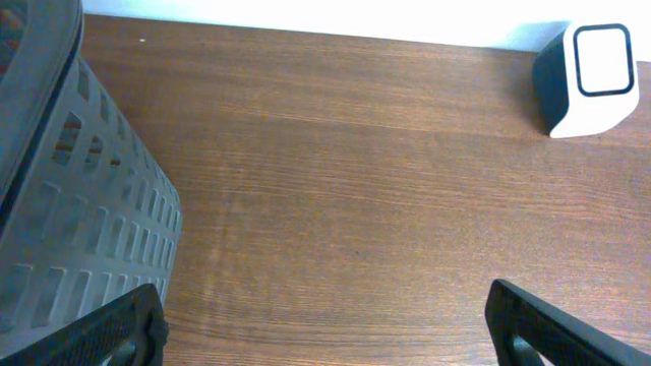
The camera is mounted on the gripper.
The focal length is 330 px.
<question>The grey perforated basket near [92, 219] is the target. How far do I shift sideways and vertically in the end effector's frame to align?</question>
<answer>Shift 13.8cm to the left and 3.2cm down.</answer>
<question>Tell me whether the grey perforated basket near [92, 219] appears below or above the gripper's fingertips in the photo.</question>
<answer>The grey perforated basket near [92, 219] appears above the gripper's fingertips in the photo.</answer>
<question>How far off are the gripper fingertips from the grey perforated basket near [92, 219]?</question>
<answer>Something like 17.0cm.</answer>
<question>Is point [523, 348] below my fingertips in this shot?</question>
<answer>Yes.</answer>
